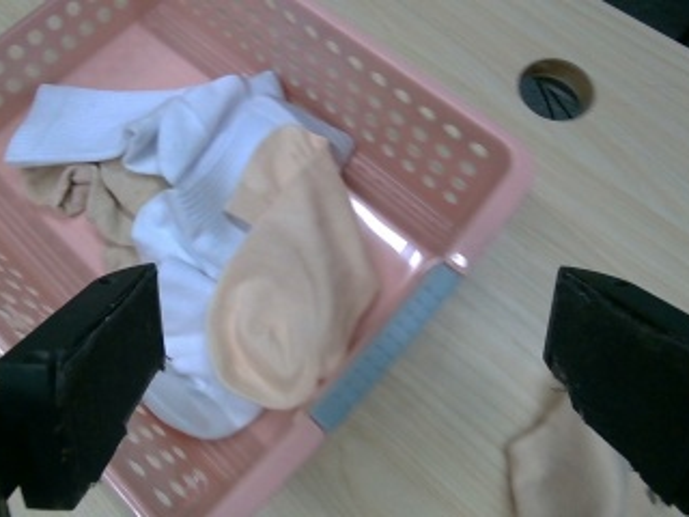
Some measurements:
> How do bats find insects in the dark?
Many bats use echolocation, making calls and listening for the echoes.
> What's the distance to the peach cotton sock at column 291, row 285 from the camera position in centimetres? No need to be exact. Leave out the unit.
24
> Give me the depth of the white ribbed sock at column 179, row 138. (in centimetres) No need to be exact. Leave out the unit.
25
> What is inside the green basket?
The basket is pink; it holds socks.
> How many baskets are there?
One basket.
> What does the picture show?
A robot gripper's black jaws are above a pale wooden table with a basket of socks and another beige fabric item beside it.
